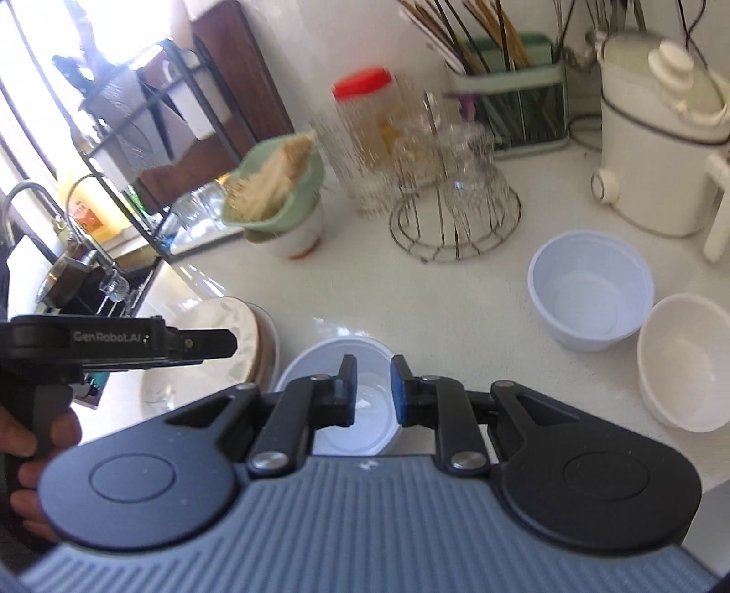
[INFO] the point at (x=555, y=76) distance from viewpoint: 0.35 m.
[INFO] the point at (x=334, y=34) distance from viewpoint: 0.43 m.
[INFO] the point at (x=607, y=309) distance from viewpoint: 0.26 m.
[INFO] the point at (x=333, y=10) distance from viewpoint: 0.40 m.
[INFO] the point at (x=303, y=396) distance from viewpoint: 0.08 m.
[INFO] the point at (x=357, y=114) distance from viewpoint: 0.43 m.
